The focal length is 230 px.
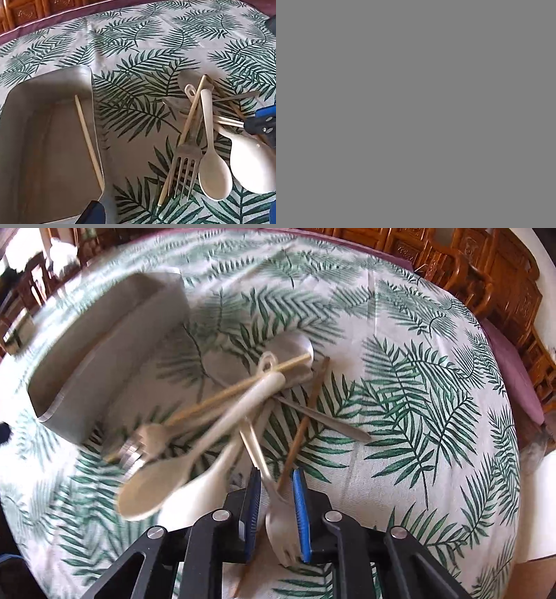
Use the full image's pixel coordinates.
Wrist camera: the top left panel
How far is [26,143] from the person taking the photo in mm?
277

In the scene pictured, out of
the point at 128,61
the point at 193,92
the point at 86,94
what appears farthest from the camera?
the point at 128,61

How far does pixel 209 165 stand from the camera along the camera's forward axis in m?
0.22

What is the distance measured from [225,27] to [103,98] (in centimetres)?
34.3

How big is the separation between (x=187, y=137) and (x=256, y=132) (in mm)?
77

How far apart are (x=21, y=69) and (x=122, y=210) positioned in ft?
1.26

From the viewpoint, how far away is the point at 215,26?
490 mm

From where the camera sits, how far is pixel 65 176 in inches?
9.21

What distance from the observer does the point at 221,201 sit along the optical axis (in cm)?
19.1

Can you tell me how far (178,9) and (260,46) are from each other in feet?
0.89

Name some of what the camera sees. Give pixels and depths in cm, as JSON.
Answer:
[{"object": "white soup spoon", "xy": [254, 163], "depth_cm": 18.6}, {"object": "cream spoon", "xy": [215, 174], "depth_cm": 21.1}, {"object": "grey metal tray", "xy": [13, 148], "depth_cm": 25.3}, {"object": "metal fork", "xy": [187, 159], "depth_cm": 22.1}]

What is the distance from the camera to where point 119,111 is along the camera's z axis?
0.982 ft

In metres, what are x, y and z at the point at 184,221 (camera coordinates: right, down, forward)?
(0.038, 0.097, 0.182)

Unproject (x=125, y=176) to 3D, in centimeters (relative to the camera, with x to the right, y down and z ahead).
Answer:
(-1.4, 6.4, 22.7)

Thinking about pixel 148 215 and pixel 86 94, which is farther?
pixel 86 94

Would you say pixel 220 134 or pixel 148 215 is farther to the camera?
pixel 220 134

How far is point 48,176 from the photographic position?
0.775 feet

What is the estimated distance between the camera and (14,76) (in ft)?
1.38
